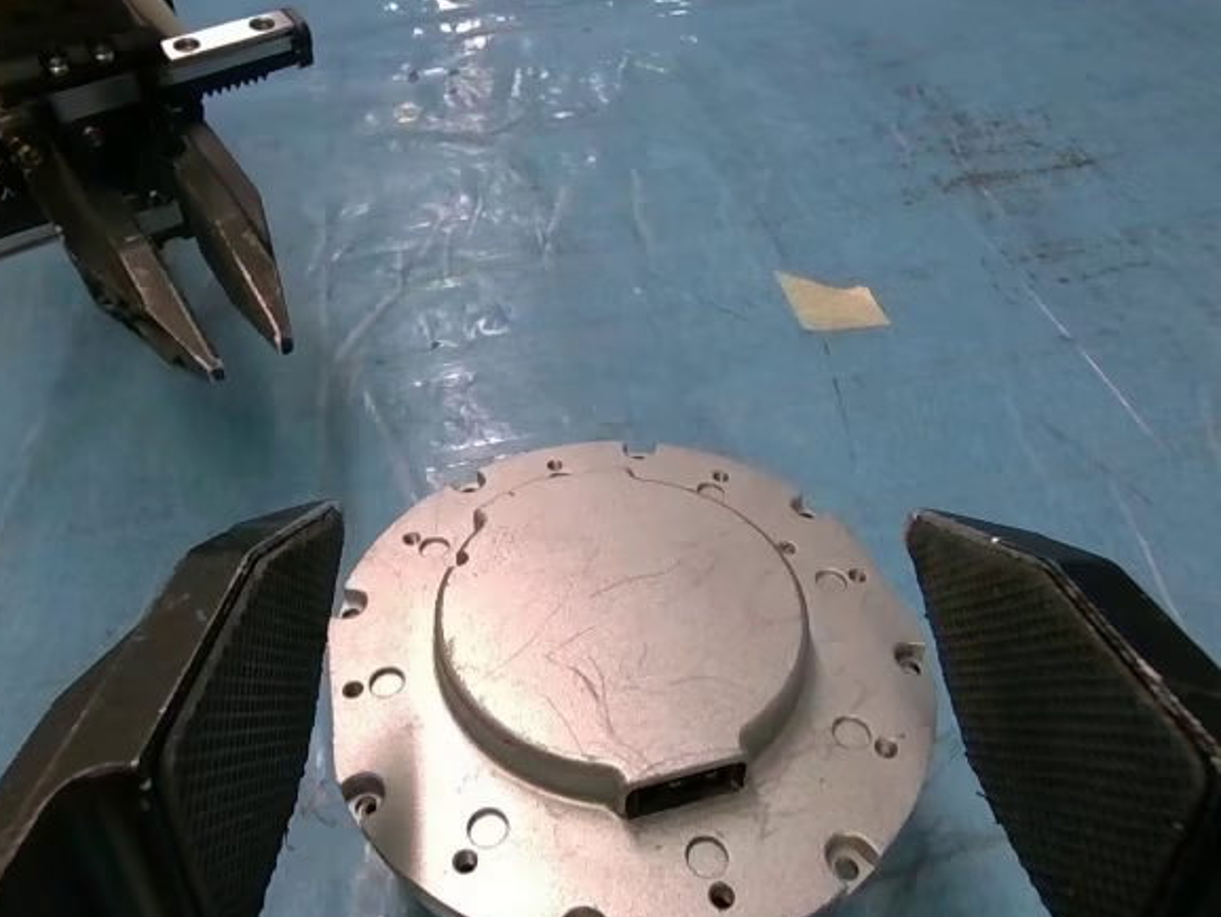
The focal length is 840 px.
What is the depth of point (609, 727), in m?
0.10
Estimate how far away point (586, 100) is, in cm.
31.8
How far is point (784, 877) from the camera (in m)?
0.10
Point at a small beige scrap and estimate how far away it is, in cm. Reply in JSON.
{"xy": [824, 307], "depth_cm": 23.4}
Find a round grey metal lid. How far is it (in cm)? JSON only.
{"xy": [636, 687], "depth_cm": 10.5}
